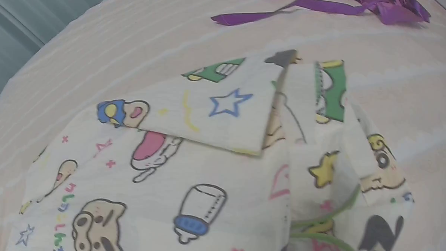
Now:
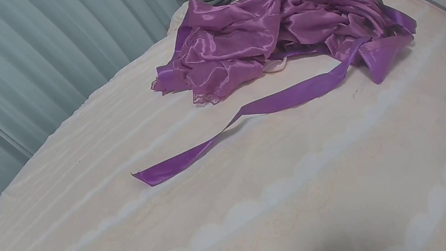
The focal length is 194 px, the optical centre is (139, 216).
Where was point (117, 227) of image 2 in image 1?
[200, 43]
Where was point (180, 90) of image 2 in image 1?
out of view
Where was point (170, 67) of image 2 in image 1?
out of view
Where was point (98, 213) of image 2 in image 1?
[176, 40]
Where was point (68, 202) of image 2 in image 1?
[132, 43]
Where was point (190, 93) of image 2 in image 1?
out of view
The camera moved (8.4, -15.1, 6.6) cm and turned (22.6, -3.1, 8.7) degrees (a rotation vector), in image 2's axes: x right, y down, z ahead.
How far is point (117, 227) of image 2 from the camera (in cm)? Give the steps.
Match in image 1: (200, 43)
Lens distortion: too large to triangulate
Estimated depth ≈ 19.1 cm
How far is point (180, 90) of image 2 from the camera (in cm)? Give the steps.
Match in image 1: out of view, so can't triangulate
Estimated depth ≈ 27.3 cm
